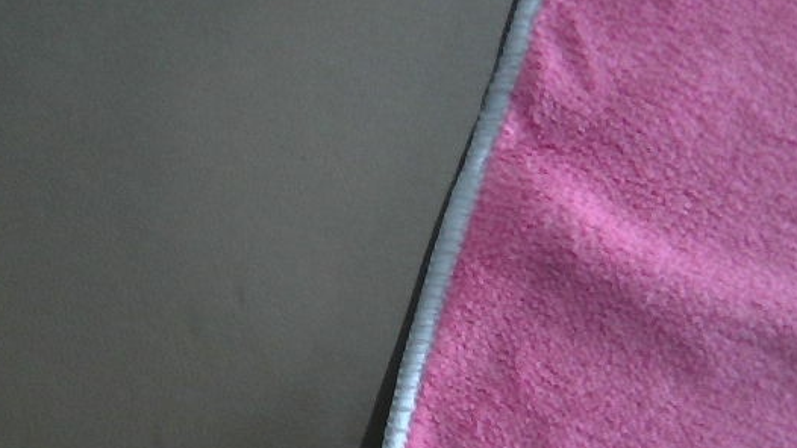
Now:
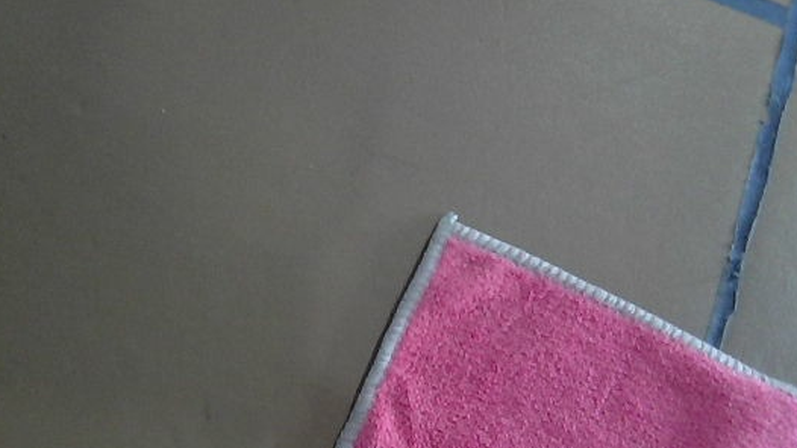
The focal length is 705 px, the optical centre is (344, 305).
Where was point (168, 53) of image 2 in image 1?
out of view
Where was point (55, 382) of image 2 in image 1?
[17, 243]
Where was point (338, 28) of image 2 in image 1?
out of view
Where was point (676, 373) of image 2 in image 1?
out of view
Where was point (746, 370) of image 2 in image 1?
out of view
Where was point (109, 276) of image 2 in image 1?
[103, 95]
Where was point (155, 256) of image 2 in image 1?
[170, 71]
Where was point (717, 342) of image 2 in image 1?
out of view
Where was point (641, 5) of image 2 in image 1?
out of view
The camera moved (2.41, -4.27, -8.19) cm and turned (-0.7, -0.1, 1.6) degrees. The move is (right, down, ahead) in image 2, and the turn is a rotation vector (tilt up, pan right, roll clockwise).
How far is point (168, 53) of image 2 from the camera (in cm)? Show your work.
Match in image 1: out of view, so can't triangulate
Estimated depth ≈ 26.9 cm
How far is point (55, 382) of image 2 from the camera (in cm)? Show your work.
Match in image 1: (17, 243)
Lens distortion: small
Without the rotation = (17, 243) rotated by (0.7, 0.1, -1.6) degrees = (16, 244)
Parallax in y = 244 − 382 = -138 px
Pixels from centre = 244 − 305 = -61 px
Depth = (focal length × move down − pixels from centre × move ahead) ÷ parallax = (705 × (-4.27) − (-61) × (-8.19)) ÷ (-138) = (-3010.35 − 499.59) ÷ (-138) = -3509.94 ÷ (-138) = 25.4 cm
